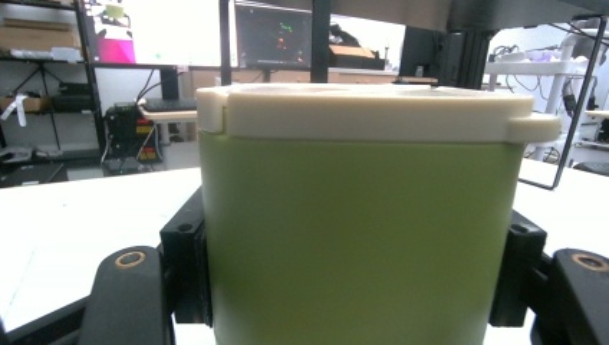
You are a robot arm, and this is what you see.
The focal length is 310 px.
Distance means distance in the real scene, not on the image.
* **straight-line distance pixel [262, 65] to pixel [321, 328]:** 168 cm.
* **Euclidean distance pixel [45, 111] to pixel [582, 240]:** 295 cm.
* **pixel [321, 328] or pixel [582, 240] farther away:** Pixel [582, 240].
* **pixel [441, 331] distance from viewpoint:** 6 cm.
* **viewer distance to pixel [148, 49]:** 129 cm.
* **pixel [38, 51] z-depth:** 213 cm.
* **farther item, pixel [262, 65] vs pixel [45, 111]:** Pixel [45, 111].
